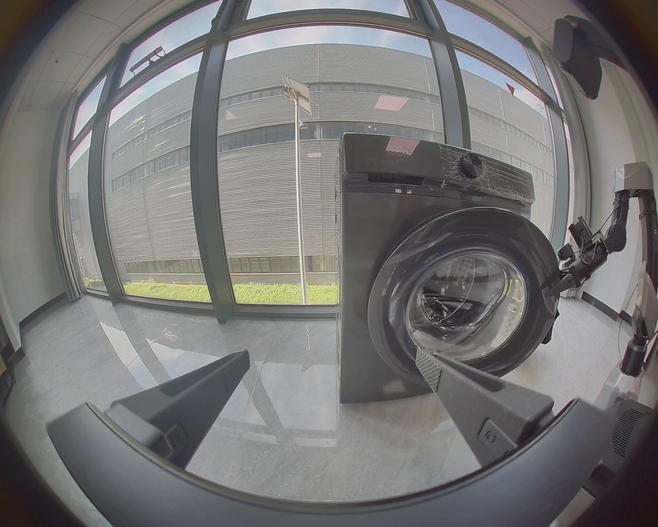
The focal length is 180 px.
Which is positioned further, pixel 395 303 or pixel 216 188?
pixel 216 188

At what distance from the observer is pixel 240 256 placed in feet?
3.43

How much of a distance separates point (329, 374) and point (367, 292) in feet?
1.69

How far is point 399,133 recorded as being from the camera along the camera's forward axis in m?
0.82

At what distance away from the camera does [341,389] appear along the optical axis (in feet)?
1.69

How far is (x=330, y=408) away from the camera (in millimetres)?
542

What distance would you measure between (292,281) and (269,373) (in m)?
0.55

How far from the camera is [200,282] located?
109.8 cm

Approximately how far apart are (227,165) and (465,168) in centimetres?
112.5

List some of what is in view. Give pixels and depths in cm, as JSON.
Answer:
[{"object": "machine", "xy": [384, 226], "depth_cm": 35.2}]

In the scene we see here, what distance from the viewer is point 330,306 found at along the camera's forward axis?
3.730 feet

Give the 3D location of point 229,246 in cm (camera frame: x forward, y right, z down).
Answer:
(102.8, -62.2, -10.4)

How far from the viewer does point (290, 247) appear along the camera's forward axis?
1.03 m

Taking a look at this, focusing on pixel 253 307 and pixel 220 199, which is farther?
pixel 253 307

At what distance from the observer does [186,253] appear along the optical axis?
103.1 cm

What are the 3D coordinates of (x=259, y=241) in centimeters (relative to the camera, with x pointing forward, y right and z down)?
(102.0, -41.0, -12.9)

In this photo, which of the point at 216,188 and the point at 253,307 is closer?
the point at 216,188

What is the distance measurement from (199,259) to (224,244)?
0.24 meters
